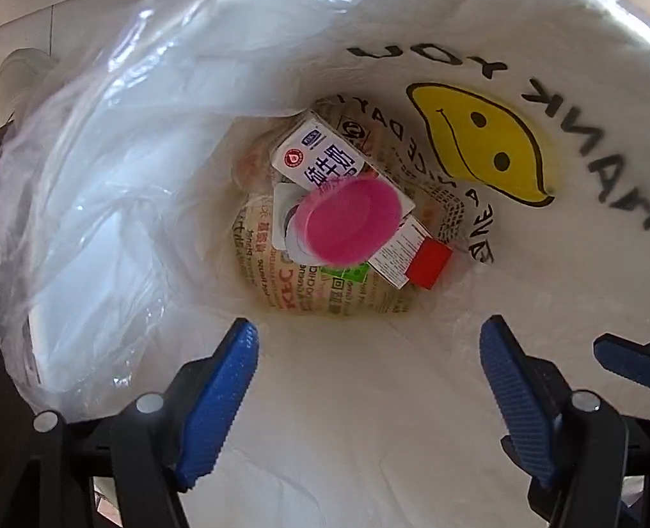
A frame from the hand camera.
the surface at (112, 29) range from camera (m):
0.261
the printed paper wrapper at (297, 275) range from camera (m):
0.369
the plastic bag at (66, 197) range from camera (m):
0.066
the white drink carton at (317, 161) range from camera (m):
0.273
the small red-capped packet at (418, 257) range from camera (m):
0.323
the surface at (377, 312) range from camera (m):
0.349
